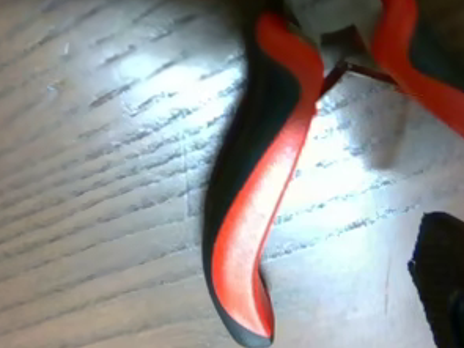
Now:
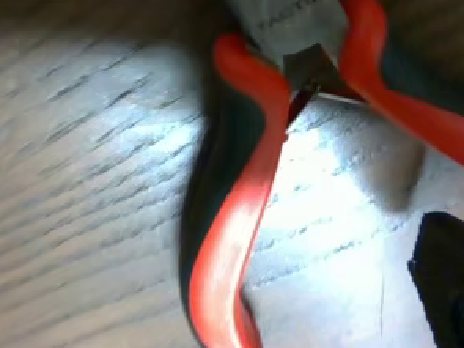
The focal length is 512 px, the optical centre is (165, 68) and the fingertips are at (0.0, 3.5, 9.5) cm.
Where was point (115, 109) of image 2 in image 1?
[159, 77]
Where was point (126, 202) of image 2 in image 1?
[158, 168]
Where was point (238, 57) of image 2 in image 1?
[279, 34]
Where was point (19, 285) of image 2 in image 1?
[50, 243]
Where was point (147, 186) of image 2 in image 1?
[179, 154]
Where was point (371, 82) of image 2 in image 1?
[401, 65]
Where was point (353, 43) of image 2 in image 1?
[385, 27]
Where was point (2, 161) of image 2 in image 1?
[47, 122]
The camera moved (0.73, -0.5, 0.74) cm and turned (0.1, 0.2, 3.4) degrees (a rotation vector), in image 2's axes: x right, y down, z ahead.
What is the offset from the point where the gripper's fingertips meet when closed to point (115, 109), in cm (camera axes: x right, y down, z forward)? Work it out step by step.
Match in image 1: (159, 77)
Lens distortion: small
Corrected for the turn = (159, 77) rotated by (-0.1, -0.2, -3.4) degrees = (158, 78)
Disparity in x = 158 − 115 = 43 px
Pixels from centre = 158 − 165 = -7 px
Depth = (focal length × move right − pixels from centre × move ahead) / disparity = (512 × 0.73 − (-7) × 0.74) / 43 = (373.76 − (-5.18)) / 43 = 378.94 / 43 = 8.8 cm
Right of the camera = (x − centre x) × depth / focal length = (115 − 165) × 8.8 / 512 = -0.9 cm
Down from the camera = (y − centre y) × depth / focal length = (109 − 68) × 8.8 / 512 = 0.7 cm
Offset = (right, down, depth) − fingertips = (-0.9, 0.7, 8.8) − (0.0, 3.5, 9.5) = (-0.9, -2.8, -0.7) cm
Between the fingers? no
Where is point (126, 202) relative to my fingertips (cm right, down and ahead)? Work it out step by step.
Match in image 1: (158, 168)
Lens distortion: small
Corrected for the turn = (158, 168) rotated by (-0.1, -0.2, -3.4) degrees = (162, 169)
Disparity in x = 162 − 126 = 36 px
Pixels from centre = 162 − 165 = -3 px
Depth = (focal length × move right − pixels from centre × move ahead) / disparity = (512 × 0.73 − (-3) × 0.74) / 36 = (373.76 − (-2.22)) / 36 = 375.98 / 36 = 10.4 cm
Right of the camera = (x − centre x) × depth / focal length = (126 − 165) × 10.4 / 512 = -0.8 cm
Down from the camera = (y − centre y) × depth / focal length = (202 − 68) × 10.4 / 512 = 2.7 cm
Offset = (right, down, depth) − fingertips = (-0.8, 2.7, 10.4) − (0.0, 3.5, 9.5) = (-0.8, -0.8, 0.9) cm
Between the fingers? maybe
